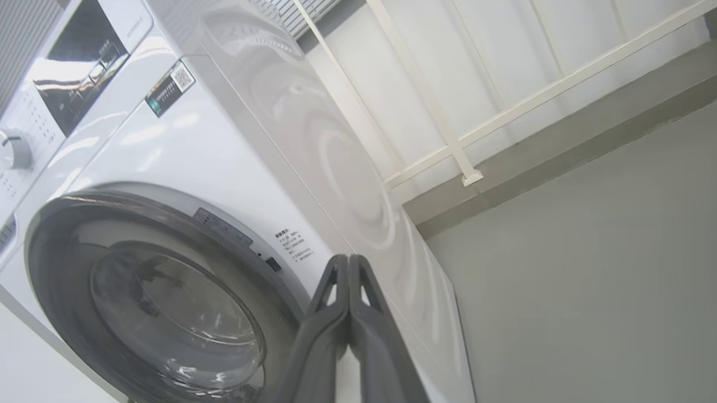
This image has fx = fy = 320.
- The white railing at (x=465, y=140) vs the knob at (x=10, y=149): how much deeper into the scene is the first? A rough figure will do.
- Estimated 75 centimeters.
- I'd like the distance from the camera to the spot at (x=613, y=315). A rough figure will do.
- Maybe 58 centimeters.
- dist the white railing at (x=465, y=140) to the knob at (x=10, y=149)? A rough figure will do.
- About 111 centimeters.
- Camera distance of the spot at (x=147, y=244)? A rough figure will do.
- That's 39 centimeters.
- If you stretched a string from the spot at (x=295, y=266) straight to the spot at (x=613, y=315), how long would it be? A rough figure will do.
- I'd say 58 centimeters.
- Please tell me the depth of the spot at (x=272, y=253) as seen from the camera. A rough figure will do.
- Around 38 centimeters.
